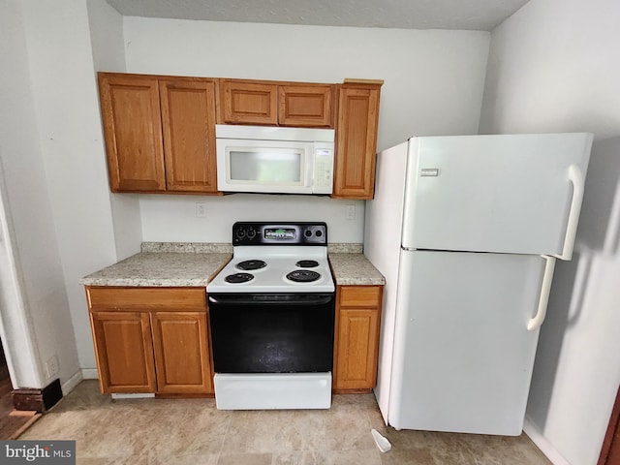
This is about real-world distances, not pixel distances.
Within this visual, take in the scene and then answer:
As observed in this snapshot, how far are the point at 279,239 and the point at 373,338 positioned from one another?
104 centimetres

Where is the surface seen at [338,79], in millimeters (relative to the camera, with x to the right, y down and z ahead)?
(226, -1205, 2018)

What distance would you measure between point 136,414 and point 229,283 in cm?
108

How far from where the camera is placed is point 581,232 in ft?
4.24

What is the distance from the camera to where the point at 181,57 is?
1953mm

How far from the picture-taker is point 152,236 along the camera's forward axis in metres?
2.18

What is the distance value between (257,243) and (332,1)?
1764mm

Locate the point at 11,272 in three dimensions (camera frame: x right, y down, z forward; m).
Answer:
(-1.76, 0.24, 1.51)

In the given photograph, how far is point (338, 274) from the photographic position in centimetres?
174

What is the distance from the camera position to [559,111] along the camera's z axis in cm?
142

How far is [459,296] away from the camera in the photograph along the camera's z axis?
1.35 m

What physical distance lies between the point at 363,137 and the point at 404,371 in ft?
4.92

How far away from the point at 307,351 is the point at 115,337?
124 cm

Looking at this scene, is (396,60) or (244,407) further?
(396,60)

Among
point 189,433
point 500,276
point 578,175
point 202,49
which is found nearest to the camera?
point 578,175

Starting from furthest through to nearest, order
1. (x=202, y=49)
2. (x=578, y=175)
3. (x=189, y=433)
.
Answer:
(x=202, y=49)
(x=189, y=433)
(x=578, y=175)

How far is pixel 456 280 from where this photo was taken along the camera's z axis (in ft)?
4.38

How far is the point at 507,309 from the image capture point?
1341mm

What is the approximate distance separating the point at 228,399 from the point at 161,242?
135 centimetres

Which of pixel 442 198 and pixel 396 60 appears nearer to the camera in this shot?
pixel 442 198

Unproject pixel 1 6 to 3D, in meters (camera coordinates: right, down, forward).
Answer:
(-1.74, -1.28, 1.44)

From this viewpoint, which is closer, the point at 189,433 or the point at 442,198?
the point at 442,198

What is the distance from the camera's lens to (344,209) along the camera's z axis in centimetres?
220
